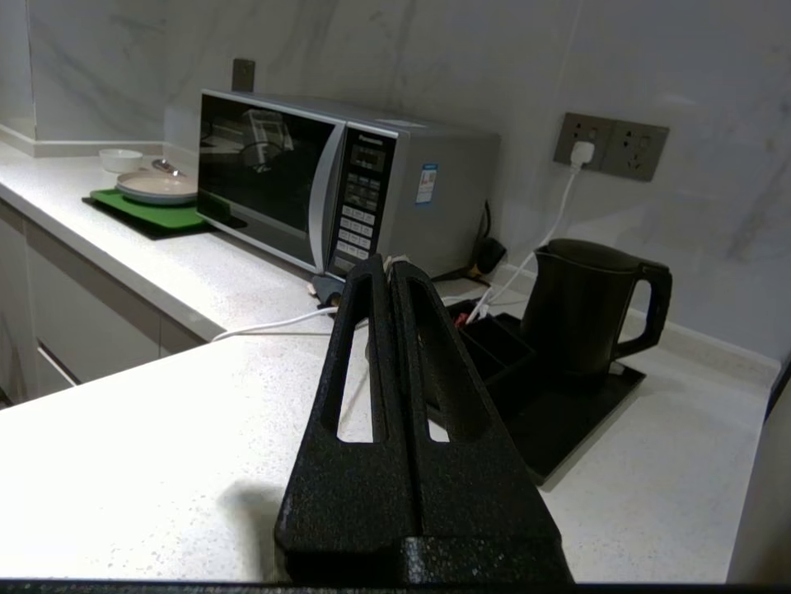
From the camera, how far is the black kettle near (591, 273)?
Answer:
About 0.689m.
Not the length, the width: how wide is the black kettle near (591, 273)?
Answer:
Looks like 0.182m.
